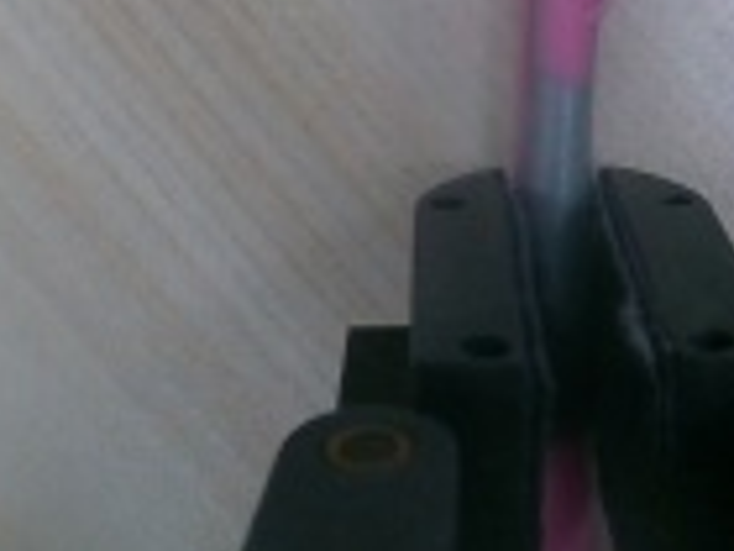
[INFO] the point at x=270, y=175 depth value (cm): 11.3
[INFO] the point at x=338, y=133 z-depth (cm): 11.1
[INFO] the point at x=270, y=196 observed depth (cm): 11.3
[INFO] distance the point at x=338, y=133 to the point at x=238, y=49 (cm): 1.3
[INFO] the point at x=175, y=438 camera range (cm): 11.9
